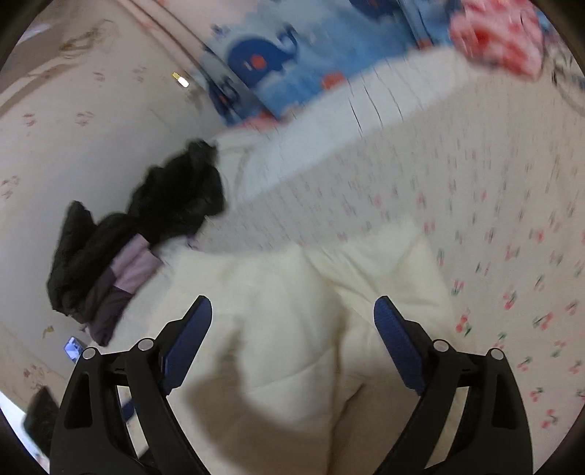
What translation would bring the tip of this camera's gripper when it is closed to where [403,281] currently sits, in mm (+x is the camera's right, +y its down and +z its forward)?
(102, 4, 60)

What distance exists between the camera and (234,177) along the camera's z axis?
720 mm

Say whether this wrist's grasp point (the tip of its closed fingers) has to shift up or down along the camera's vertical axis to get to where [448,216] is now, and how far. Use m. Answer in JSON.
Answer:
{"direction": "up", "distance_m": 0.059}

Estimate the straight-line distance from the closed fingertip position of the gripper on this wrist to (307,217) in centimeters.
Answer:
25.5

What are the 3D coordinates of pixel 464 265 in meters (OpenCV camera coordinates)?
(0.152, 0.024, 0.156)

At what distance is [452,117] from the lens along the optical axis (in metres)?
0.265

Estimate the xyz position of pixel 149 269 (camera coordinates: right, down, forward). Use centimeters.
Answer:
(-38.5, 8.6, 51.6)

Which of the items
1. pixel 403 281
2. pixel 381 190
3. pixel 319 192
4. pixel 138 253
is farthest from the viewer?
pixel 138 253

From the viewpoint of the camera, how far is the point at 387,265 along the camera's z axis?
0.211 m

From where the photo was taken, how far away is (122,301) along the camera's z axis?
44.6 cm

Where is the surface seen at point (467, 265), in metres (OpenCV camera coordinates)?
(0.154, 0.024, 0.152)

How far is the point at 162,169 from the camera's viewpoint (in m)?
0.585

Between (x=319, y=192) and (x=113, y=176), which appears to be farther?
(x=113, y=176)

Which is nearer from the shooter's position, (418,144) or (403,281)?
(403,281)

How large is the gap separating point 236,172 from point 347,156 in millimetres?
437

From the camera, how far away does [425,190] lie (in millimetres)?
234

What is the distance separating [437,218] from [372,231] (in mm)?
79

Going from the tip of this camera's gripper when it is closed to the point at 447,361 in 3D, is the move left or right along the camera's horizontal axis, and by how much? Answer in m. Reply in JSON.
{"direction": "right", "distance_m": 0.054}

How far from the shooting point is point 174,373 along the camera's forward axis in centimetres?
6.5

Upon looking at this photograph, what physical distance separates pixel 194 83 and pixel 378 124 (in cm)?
95.8

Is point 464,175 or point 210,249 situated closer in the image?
point 464,175

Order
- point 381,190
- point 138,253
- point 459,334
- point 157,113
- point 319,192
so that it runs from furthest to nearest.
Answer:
point 157,113
point 138,253
point 319,192
point 381,190
point 459,334

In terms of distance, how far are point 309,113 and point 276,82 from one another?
0.231 metres

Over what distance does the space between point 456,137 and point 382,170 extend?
0.436 ft

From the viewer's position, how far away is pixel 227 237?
53.3 cm

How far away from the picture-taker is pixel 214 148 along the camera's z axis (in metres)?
0.744

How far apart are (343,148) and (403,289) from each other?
35.6 centimetres
